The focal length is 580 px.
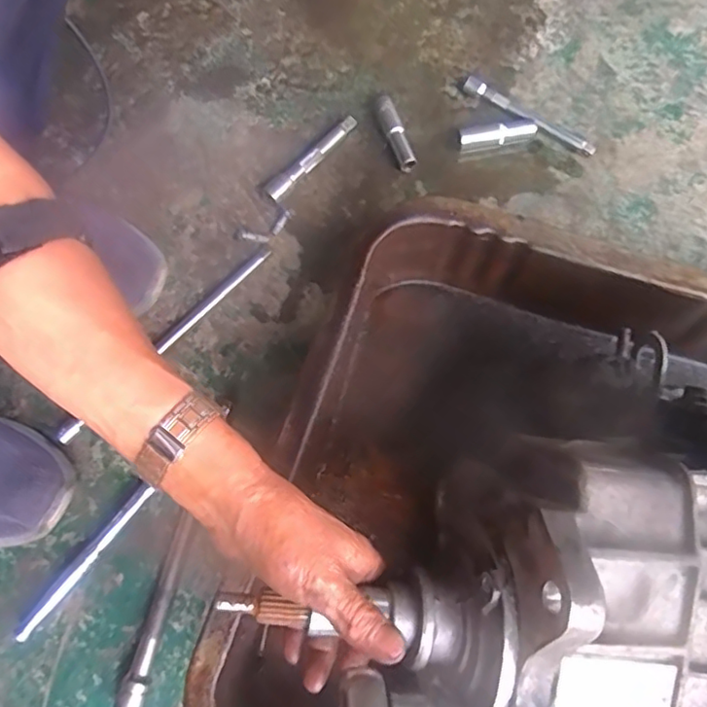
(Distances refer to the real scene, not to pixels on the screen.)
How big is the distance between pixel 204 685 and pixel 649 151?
62.6 cm

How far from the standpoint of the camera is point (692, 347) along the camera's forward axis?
1.627 ft

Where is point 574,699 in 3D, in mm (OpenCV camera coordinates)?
(106, 166, 277)

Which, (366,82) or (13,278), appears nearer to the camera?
(13,278)

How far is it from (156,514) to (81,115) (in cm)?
42.0

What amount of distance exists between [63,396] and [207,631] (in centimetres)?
17.6

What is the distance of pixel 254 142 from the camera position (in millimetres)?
603

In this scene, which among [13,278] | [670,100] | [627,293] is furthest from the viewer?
[670,100]

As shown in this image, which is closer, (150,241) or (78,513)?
(78,513)

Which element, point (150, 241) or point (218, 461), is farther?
point (150, 241)

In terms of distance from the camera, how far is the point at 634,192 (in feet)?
1.923

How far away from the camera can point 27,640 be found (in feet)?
1.509

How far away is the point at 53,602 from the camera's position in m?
0.469

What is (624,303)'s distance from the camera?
47.3cm

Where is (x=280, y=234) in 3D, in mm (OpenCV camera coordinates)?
(-72, -116, 571)

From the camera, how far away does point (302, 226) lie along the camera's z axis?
22.62 inches

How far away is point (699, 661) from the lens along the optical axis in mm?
285

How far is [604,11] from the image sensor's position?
65.7 cm

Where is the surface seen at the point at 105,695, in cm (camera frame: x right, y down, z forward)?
(-19.4, 26.8, 45.0)

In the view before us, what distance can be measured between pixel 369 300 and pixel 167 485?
0.278 meters

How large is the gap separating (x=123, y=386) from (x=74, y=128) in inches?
16.66

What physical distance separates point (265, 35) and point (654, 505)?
609 millimetres

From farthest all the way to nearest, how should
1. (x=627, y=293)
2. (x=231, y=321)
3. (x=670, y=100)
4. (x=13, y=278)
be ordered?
(x=670, y=100), (x=231, y=321), (x=627, y=293), (x=13, y=278)
